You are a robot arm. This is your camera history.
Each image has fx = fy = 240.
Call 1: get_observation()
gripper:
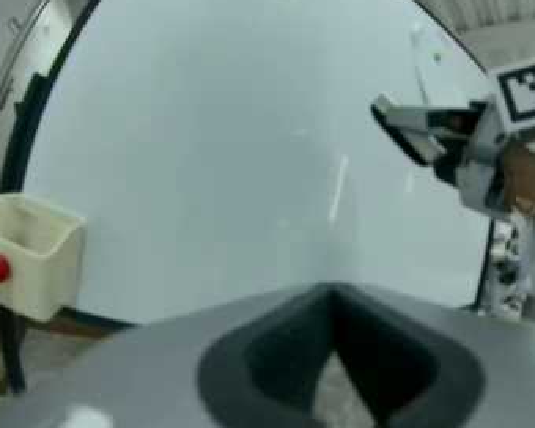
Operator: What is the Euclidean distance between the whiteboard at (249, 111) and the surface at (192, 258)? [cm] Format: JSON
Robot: {"answer_cm": 23.9}
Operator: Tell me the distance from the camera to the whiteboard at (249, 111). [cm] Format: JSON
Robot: {"answer_cm": 35.2}
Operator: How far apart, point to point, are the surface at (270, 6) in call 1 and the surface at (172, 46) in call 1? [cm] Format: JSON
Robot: {"answer_cm": 18.7}
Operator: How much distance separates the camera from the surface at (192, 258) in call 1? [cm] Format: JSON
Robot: {"answer_cm": 36.3}
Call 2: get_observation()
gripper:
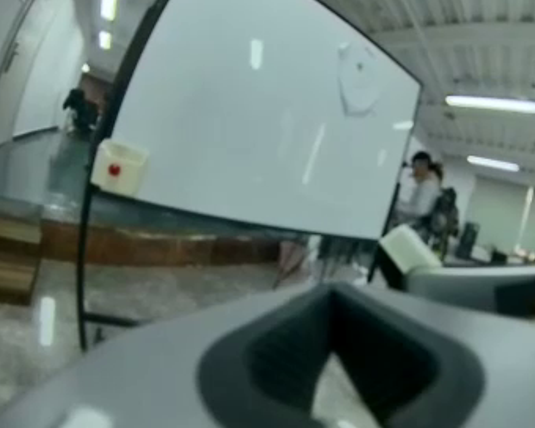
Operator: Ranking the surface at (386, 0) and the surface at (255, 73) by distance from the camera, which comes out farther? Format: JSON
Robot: {"answer": "surface at (386, 0)"}
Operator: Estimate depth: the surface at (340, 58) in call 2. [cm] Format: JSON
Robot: {"answer_cm": 76.6}
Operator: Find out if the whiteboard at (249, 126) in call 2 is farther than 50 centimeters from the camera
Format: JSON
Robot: {"answer": true}
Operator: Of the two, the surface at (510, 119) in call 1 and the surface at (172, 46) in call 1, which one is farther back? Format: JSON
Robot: {"answer": "surface at (172, 46) in call 1"}
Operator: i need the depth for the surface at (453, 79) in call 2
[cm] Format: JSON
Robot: {"answer_cm": 215.1}
